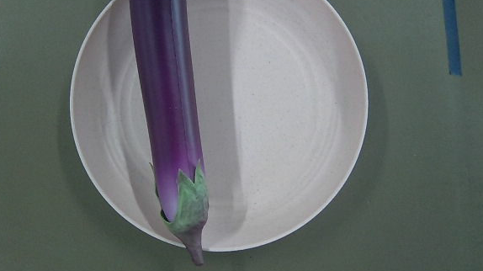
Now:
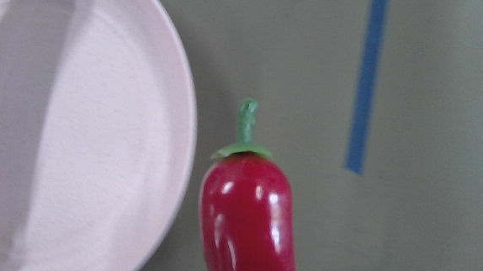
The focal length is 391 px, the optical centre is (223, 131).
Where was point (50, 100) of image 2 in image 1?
[230, 83]
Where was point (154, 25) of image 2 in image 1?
[305, 9]
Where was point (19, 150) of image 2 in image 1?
[217, 126]
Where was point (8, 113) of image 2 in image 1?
[199, 101]
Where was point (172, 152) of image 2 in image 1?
[339, 96]
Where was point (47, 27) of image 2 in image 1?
[210, 29]
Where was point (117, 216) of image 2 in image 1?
[308, 152]
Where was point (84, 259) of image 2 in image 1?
[296, 187]
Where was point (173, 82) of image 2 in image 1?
[330, 47]
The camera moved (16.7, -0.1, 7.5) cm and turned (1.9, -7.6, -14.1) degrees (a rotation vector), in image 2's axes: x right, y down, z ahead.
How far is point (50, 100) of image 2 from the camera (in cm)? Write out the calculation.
Match in image 1: (230, 83)
Lens distortion: small
Without the rotation = (230, 83) rotated by (-1.9, 7.6, 14.1) degrees = (292, 105)
Disparity in x = 292 - 50 = 242 px
Pixels from centre = 292 - 223 = 69 px
Depth = (focal length * move right - pixels from centre * move ahead) / disparity = (391 * 16.7 - 69 * 7.5) / 242 = (6529.7 - 517.5) / 242 = 6012.2 / 242 = 24.8 cm
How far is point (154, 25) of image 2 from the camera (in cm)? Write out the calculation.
Match in image 1: (305, 9)
Lens distortion: small
Without the rotation = (305, 9) rotated by (-1.9, 7.6, 14.1) degrees = (387, 49)
Disparity in x = 387 - 154 = 233 px
Pixels from centre = 387 - 223 = 164 px
Depth = (focal length * move right - pixels from centre * move ahead) / disparity = (391 * 16.7 - 164 * 7.5) / 233 = (6529.7 - 1230) / 233 = 5299.7 / 233 = 22.7 cm
